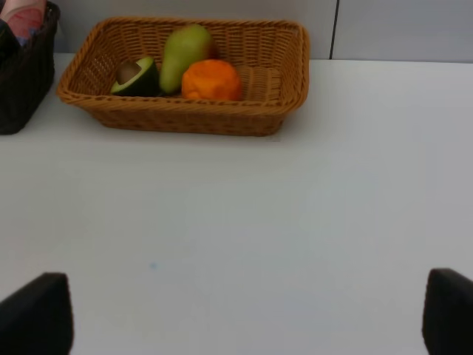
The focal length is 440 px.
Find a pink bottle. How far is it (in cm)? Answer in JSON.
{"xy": [24, 15], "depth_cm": 57.8}
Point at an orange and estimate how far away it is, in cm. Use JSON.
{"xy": [212, 79], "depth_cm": 53.2}
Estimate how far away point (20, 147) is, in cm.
55.9
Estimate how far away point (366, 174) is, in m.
0.514
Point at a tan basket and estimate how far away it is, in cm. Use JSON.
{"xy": [268, 51], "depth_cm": 63.0}
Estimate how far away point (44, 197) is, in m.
0.500
